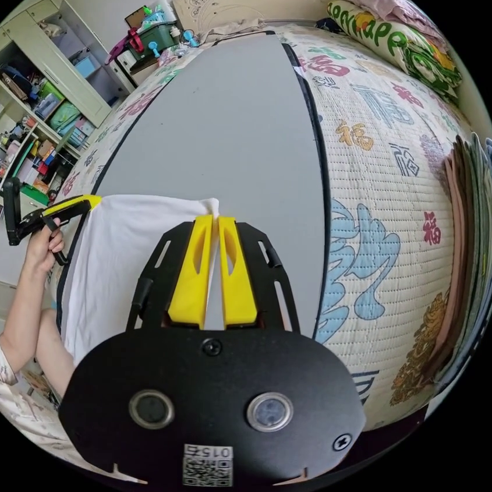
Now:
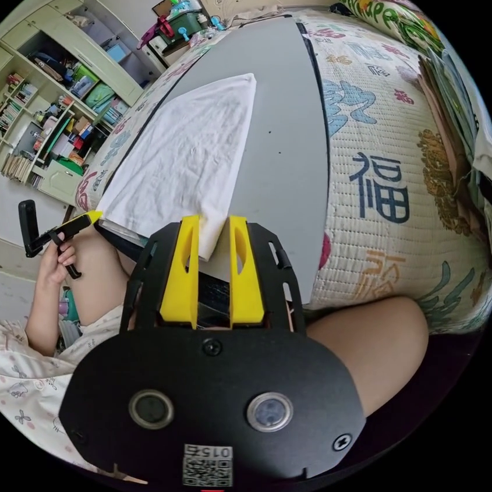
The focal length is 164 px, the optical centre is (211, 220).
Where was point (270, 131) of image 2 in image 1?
hidden
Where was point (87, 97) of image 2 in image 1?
[51, 118]
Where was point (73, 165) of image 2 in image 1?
[37, 193]
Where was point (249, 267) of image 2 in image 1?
moved
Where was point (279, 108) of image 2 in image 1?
hidden
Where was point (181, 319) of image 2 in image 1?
on the gripper
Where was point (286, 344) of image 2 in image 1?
on the gripper
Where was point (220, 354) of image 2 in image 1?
on the gripper
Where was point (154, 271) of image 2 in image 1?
on the gripper
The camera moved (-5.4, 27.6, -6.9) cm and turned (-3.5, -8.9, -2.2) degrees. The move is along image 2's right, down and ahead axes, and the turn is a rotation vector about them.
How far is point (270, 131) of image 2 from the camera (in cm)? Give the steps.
Same point in image 1: hidden, so can't triangulate
Depth ≈ 22.6 cm
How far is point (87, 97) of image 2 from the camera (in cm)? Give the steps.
Same point in image 1: (51, 118)
Lens distortion: too large to triangulate
Depth ≈ 162.5 cm
